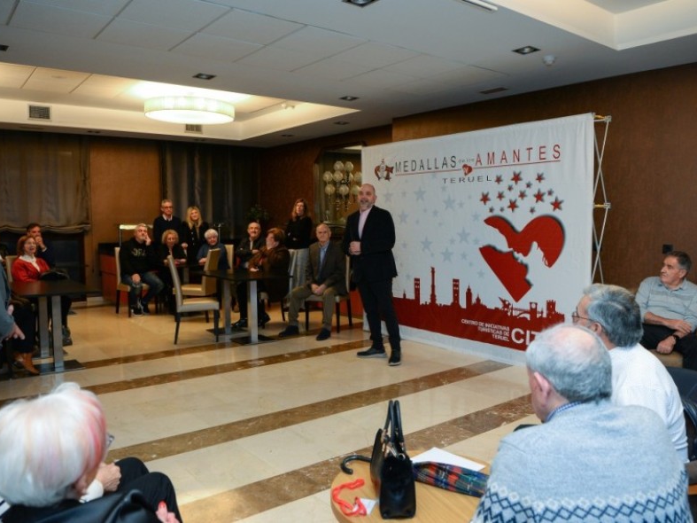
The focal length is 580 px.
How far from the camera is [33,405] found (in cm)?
124

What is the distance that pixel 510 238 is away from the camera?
5.29 m

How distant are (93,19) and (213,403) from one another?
9.00 ft

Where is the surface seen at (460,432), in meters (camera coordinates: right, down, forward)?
(0.72, 1.09, 3.66)

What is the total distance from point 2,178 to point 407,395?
7.15m

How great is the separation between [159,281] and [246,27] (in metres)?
4.70

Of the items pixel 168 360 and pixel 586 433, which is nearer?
pixel 586 433

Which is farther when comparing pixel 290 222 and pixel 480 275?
pixel 290 222

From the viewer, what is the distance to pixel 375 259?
5378mm

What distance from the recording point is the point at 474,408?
13.5ft

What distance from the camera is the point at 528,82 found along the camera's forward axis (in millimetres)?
5406

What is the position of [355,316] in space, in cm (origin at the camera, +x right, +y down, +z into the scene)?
(10, 74, 770)

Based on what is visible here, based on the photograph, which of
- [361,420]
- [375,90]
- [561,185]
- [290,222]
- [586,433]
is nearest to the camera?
[586,433]

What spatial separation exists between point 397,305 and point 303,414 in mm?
2629

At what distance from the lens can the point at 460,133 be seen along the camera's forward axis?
5.74 meters

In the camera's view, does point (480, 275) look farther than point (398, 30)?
Yes

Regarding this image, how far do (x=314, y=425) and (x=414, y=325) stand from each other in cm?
263

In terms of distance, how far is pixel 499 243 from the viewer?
538 centimetres

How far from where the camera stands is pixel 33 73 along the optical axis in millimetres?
6215

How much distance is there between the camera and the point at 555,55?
14.8 feet

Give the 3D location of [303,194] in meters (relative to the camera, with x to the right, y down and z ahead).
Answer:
(-0.75, -1.11, 9.57)

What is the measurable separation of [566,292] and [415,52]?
2.34 meters

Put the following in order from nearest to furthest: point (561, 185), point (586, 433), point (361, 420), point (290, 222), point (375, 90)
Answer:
point (586, 433), point (361, 420), point (561, 185), point (375, 90), point (290, 222)
